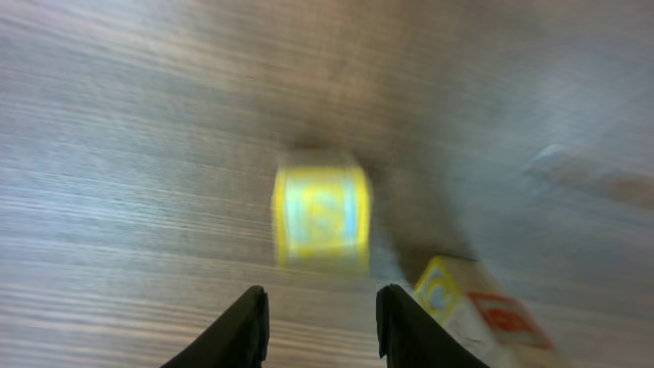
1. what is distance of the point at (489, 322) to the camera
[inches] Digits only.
5.4
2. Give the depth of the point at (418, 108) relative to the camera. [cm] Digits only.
14.0
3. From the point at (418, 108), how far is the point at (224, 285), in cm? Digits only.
13.0
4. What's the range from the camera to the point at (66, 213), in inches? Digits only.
5.7
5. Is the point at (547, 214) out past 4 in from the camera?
yes
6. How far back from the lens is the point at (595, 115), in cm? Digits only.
15.0
